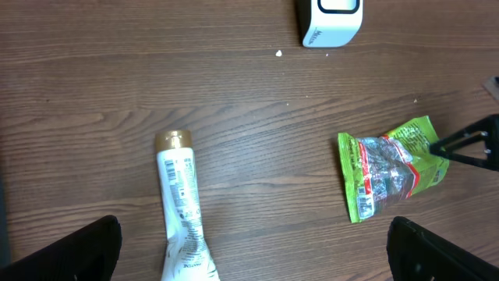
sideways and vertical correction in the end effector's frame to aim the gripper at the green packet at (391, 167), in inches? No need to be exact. right by 8 in, then down by 5 in
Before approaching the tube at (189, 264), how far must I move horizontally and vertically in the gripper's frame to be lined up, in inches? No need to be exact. left by 3 in, then down by 8 in
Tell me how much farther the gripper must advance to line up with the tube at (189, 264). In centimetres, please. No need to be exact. 14 cm
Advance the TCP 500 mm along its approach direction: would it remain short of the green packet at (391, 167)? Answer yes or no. no
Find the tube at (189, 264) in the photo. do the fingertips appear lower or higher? higher
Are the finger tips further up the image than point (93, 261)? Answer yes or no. yes
